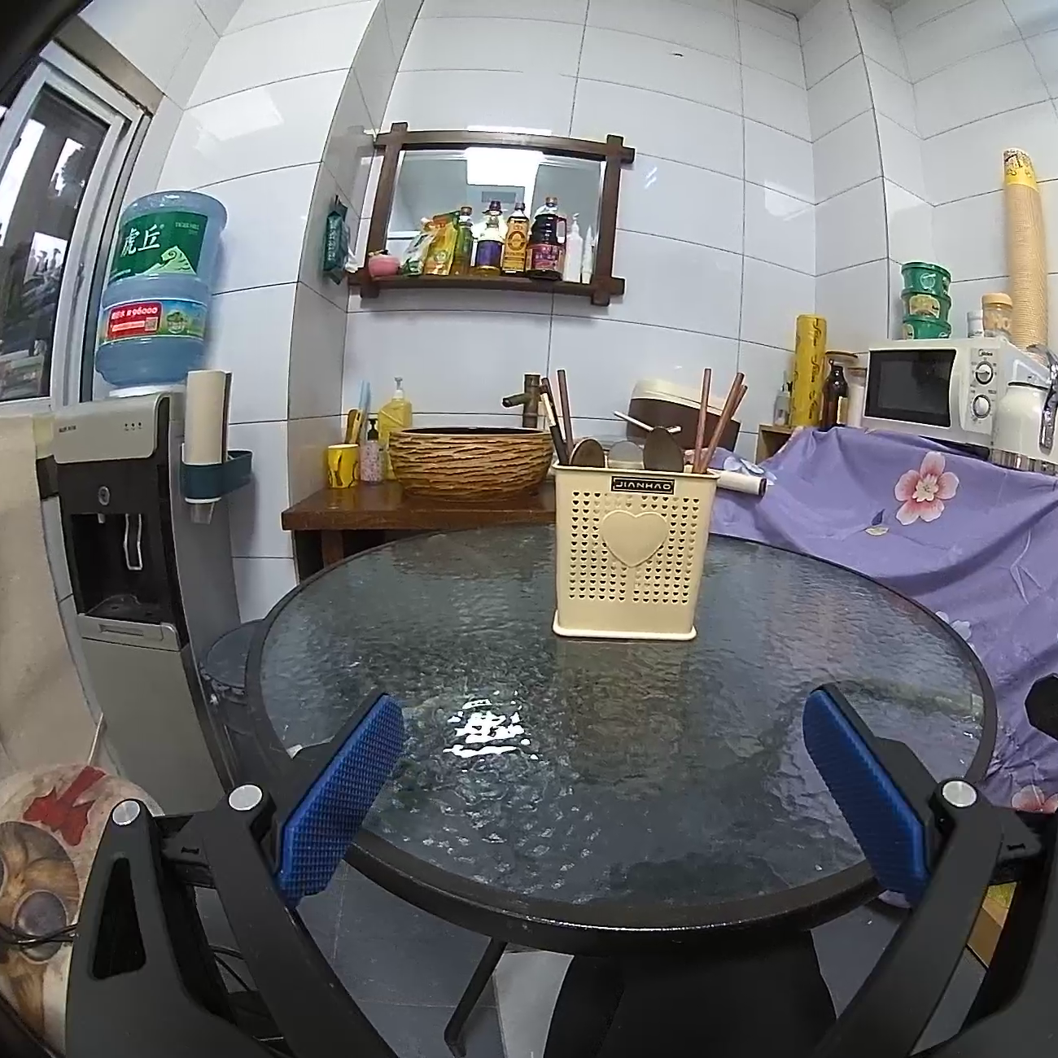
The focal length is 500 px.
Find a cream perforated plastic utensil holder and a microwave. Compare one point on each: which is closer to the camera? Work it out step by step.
Cream perforated plastic utensil holder: at (630, 531), depth ≈ 43.0 cm
Microwave: at (942, 391), depth ≈ 91.7 cm
Compare the depths: 43.0 < 91.7
Answer: cream perforated plastic utensil holder
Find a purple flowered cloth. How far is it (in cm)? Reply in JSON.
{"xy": [1010, 553], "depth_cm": 64.1}
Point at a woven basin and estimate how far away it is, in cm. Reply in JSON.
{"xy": [463, 465], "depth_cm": 96.4}
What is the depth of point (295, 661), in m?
0.359
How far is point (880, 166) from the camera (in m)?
1.024
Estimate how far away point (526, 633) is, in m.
0.460
